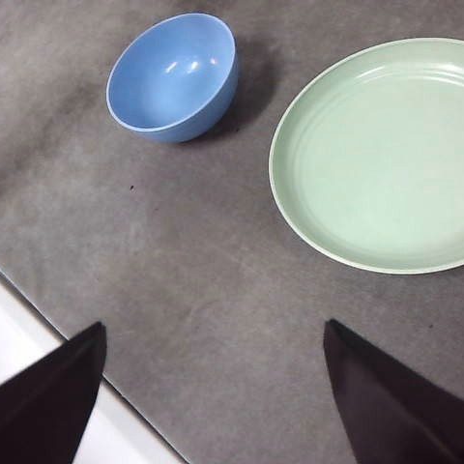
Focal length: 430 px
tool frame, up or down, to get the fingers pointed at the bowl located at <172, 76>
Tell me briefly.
You'd move up.
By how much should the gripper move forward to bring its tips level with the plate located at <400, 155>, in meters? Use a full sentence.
Projected onto the approach axis, the distance from the fingertips to the plate located at <400, 155> comes to 0.240 m.
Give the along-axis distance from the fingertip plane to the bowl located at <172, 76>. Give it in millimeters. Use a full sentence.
The approach-axis offset between the TCP and the bowl located at <172, 76> is 391 mm.
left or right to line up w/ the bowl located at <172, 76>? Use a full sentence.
Horizontally, the bowl located at <172, 76> is offset from the gripper to the left.
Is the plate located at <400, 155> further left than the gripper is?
no
